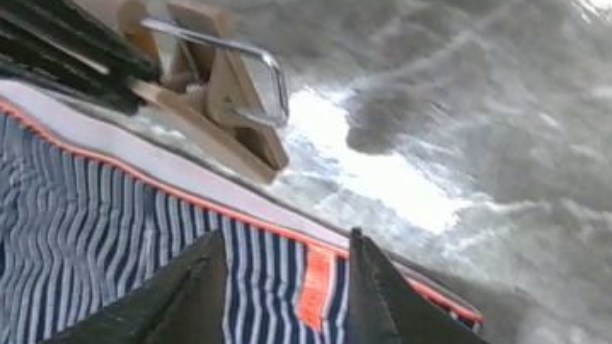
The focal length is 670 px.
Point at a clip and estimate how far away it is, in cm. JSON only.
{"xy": [205, 92], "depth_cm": 16.3}
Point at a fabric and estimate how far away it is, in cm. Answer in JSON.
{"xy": [12, 237], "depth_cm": 31.7}
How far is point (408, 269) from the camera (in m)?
0.211
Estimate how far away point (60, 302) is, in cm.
30.2
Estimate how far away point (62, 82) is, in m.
0.140
